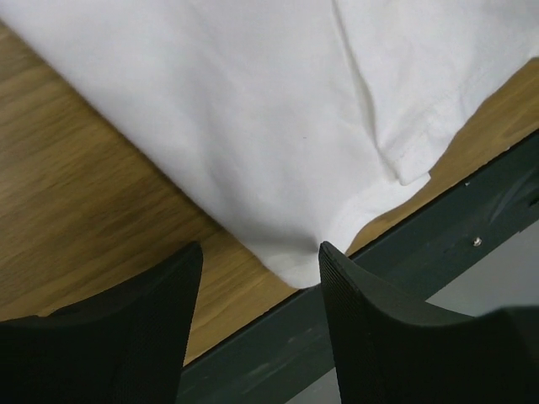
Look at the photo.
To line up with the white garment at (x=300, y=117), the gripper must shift right.
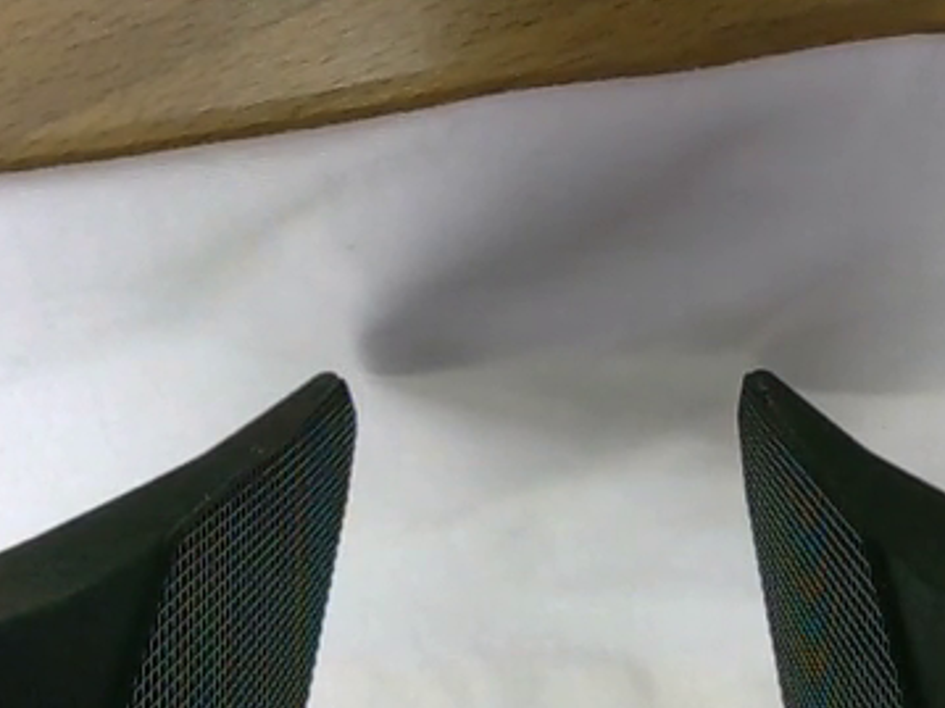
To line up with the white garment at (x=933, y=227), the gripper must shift right.
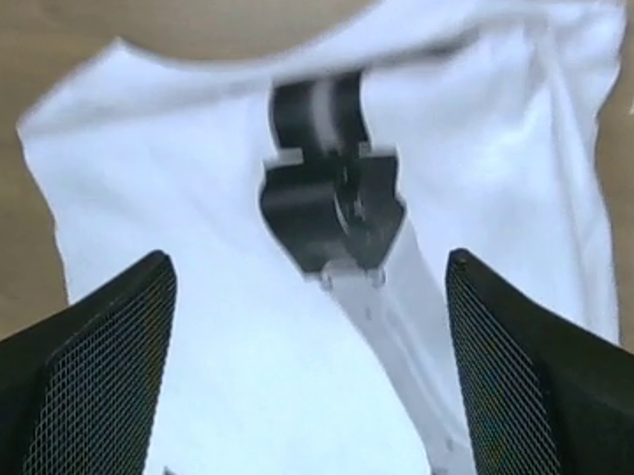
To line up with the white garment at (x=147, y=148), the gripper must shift left.
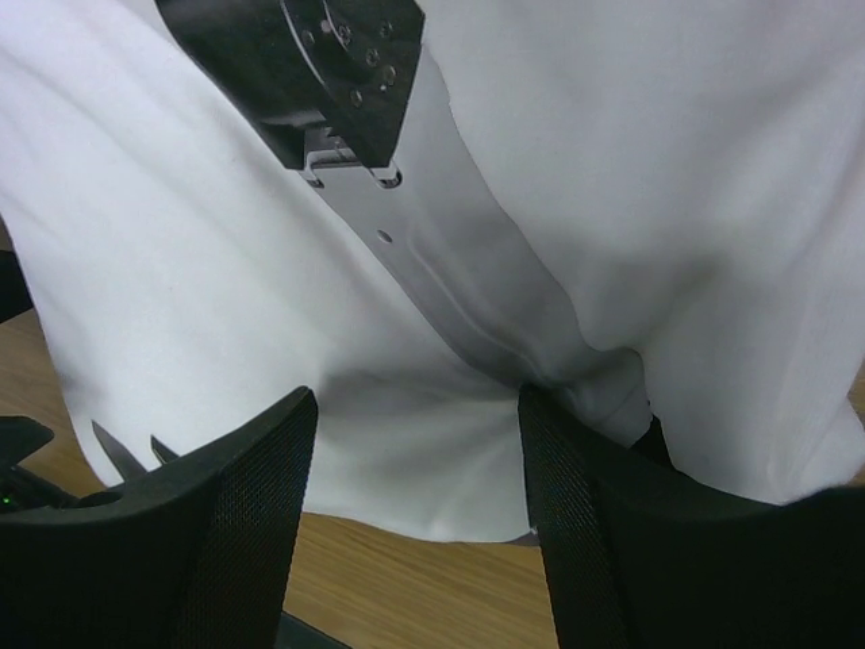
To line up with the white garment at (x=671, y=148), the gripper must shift right.
